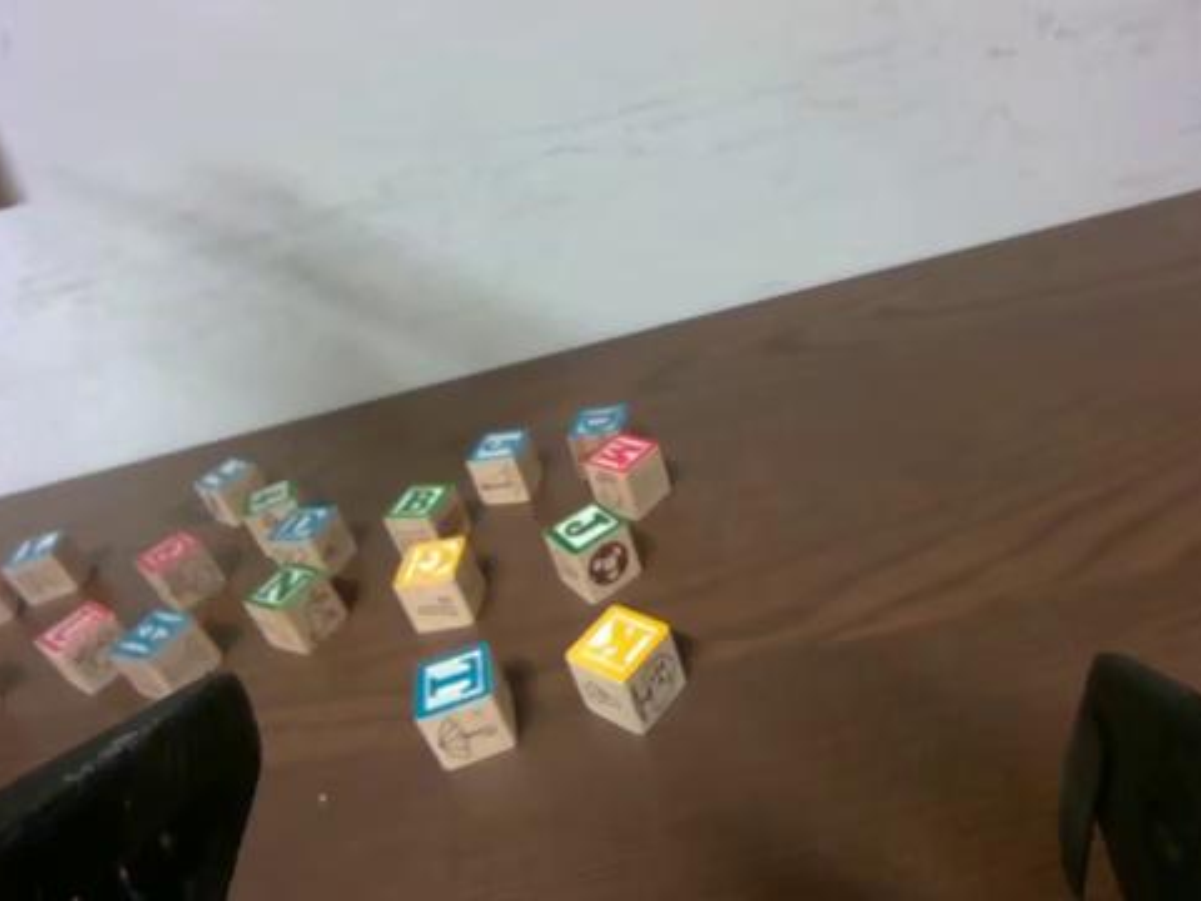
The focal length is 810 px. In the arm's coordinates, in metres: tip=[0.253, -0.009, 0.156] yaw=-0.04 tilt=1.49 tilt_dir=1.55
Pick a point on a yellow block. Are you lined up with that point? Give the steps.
Yellow block: pixel (621, 639)
Going straight down, the gripper lands: below the picture
Gap right in the picture: about -0.044 m
Gap up in the picture: about 0.161 m
Picture right, in the arm's axes = (cos(yaw), sin(yaw)) = (cos(-0.04), sin(-0.04)) = (0.999, -0.040)
Picture up, in the arm's axes = (-sin(yaw), cos(yaw)) = (0.040, 0.999)
Move = gap right * picture right + gap up * picture up = -0.044 * (0.999, -0.040) + 0.161 * (0.040, 0.999) = (-0.038, 0.163) m
Target = tip + move = (0.253, -0.009) + (-0.038, 0.163) = (0.215, 0.154) m
Length of the move = sqrt((-0.038)^2 + 0.163^2) = 0.167 m
Lined up (within 0.02 m)? 0.167 >= 0.02, so no
